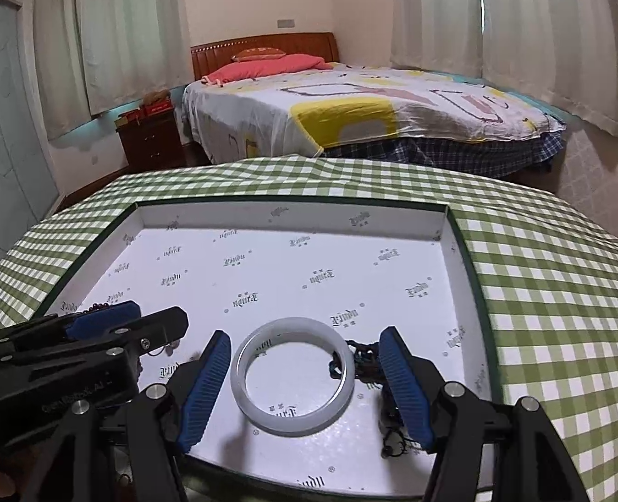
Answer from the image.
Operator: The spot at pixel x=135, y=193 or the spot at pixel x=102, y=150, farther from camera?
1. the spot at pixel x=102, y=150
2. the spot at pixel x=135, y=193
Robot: 1.
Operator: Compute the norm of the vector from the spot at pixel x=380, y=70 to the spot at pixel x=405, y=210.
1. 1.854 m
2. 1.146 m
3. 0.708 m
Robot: 1.
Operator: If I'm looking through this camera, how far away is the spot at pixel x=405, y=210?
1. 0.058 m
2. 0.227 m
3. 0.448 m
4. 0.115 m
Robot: 2.
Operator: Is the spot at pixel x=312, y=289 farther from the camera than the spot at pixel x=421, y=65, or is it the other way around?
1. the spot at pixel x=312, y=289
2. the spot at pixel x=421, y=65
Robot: 2.
